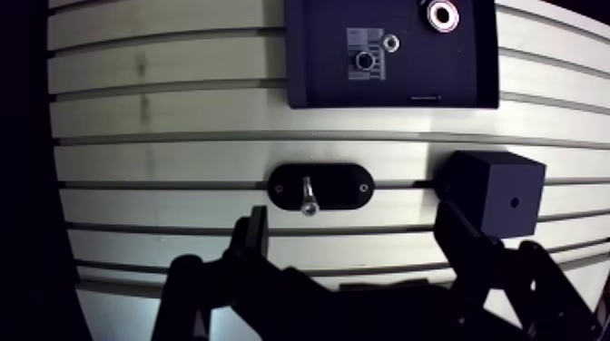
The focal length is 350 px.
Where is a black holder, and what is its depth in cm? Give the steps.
Pixel: (338, 184)
Endpoints: (266, 189), (374, 189)
Apparent size = 374 − 266 = 108 px
Actual size ≈ 10.5 cm
Distance = focal length × actual size ÷ apparent size = 350 × 10.5 ÷ 108 = 34.0 cm
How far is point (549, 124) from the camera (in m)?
0.334
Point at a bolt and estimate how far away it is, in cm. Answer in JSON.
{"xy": [309, 195], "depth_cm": 30.2}
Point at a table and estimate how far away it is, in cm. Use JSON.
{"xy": [163, 118], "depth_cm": 32.4}
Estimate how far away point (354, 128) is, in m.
0.331
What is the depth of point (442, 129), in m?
0.334
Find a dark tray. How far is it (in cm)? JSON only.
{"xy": [453, 72], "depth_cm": 31.4}
